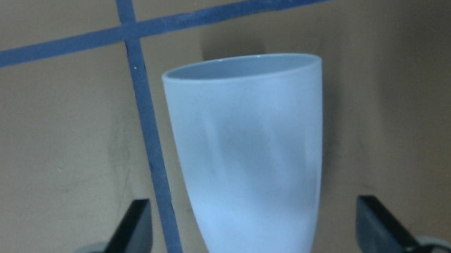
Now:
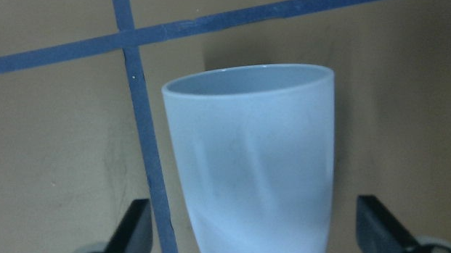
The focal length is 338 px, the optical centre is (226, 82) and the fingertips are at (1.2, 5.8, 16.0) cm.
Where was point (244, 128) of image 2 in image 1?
[238, 110]
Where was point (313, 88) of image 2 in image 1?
[302, 73]
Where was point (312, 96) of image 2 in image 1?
[301, 80]
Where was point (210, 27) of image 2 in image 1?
[208, 19]
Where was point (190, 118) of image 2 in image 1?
[189, 102]
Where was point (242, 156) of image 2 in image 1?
[237, 136]
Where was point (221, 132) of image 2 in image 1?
[217, 114]
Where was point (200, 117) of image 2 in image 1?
[198, 101]
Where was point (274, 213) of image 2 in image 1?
[268, 195]
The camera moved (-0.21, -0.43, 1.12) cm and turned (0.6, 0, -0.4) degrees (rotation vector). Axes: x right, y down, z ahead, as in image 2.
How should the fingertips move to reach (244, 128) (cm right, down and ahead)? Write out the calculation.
Same point in image 1: (238, 110)
Lens distortion: small, but there's too little parallax to triangulate reliably
Estimated depth ≈ 14.0 cm
Right of the camera = (x − centre x) × depth / focal length = (244 − 226) × 14.0 / 338 = 0.7 cm
Down from the camera = (y − centre y) × depth / focal length = (128 − 82) × 14.0 / 338 = 1.9 cm
Offset = (right, down, depth) − fingertips = (0.7, 1.9, 14.0) − (1.2, 5.8, 16.0) = (-0.5, -3.9, -2.0) cm
If I closed now, would that point be between the fingertips? no
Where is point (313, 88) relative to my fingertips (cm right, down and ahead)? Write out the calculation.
Same point in image 1: (302, 73)
Lens distortion: small
With the camera's turn undone = (302, 73) rotated by (-0.6, 0, 0.4) degrees = (302, 77)
Disparity in x = 302 − 313 = -11 px
Pixels from centre = 302 − 226 = 76 px
Depth = (focal length × move right − pixels from centre × move ahead) / disparity = (338 × (-0.21) − 76 × 1.12) / (-11) = (-70.98 − 85.12) / (-11) = -156.1 / (-11) = 14.2 cm
Right of the camera = (x − centre x) × depth / focal length = (313 − 226) × 14.2 / 338 = 3.7 cm
Down from the camera = (y − centre y) × depth / focal length = (88 − 82) × 14.2 / 338 = 0.3 cm
Offset = (right, down, depth) − fingertips = (3.7, 0.3, 14.2) − (1.2, 5.8, 16.0) = (2.5, -5.5, -1.8) cm
If I closed now, would that point be between the fingertips? no
